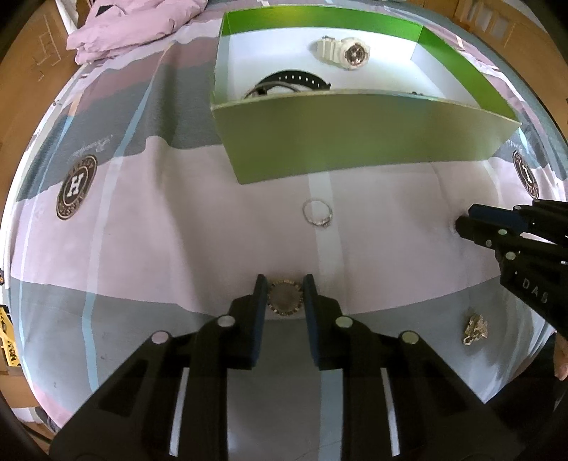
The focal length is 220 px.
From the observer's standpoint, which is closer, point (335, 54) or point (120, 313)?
point (120, 313)

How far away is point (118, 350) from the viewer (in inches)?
4.21

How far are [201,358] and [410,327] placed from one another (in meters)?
0.126

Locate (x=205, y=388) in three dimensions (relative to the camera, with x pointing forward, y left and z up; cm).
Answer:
(4.6, 2.2, -4.6)

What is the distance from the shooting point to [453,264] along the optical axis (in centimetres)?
12.6

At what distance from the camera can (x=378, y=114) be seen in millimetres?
100

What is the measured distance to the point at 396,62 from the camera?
8.42 inches

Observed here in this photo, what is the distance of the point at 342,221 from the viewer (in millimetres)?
139

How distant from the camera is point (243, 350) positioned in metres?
0.067

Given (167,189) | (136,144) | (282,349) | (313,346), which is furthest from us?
(136,144)

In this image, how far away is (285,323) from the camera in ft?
0.388

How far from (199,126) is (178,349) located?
0.174 meters

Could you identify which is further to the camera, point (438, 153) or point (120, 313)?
point (438, 153)

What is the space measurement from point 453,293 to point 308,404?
126 mm

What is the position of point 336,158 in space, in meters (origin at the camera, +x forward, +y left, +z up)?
(0.138, -0.035, 0.045)

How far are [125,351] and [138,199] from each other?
0.391 ft

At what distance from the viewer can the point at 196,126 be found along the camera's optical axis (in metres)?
0.170

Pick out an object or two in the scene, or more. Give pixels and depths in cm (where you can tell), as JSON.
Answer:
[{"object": "green box", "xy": [355, 141], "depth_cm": 12.2}, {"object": "studded ring", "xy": [285, 297]}, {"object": "thin ring", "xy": [317, 213]}, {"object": "bed sheet", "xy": [177, 248], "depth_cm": 12.0}, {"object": "gold charm", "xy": [475, 330]}]
